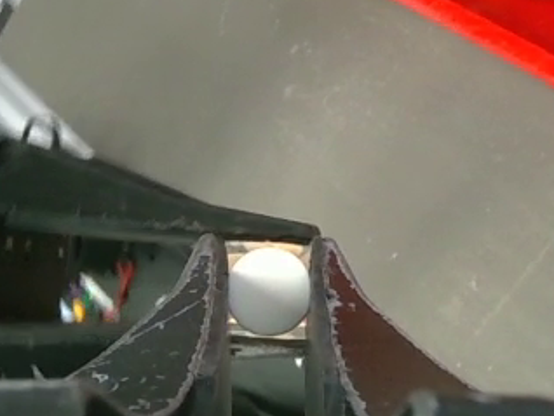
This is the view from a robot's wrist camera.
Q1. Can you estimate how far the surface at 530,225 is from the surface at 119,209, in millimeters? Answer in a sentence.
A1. A string stretched from the surface at 119,209 to the surface at 530,225 would measure 357 millimeters.

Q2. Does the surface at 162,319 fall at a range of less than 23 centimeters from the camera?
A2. Yes.

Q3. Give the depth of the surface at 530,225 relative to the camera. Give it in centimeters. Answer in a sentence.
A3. The surface at 530,225 is at a depth of 44.9 centimeters.

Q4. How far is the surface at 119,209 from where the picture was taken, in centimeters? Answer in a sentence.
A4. The camera is separated from the surface at 119,209 by 15.6 centimeters.

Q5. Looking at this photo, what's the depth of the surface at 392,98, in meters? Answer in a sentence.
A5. The surface at 392,98 sits 0.490 meters from the camera.

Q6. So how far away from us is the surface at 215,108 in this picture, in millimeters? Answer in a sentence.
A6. The surface at 215,108 lies at roughly 554 millimeters from the camera.

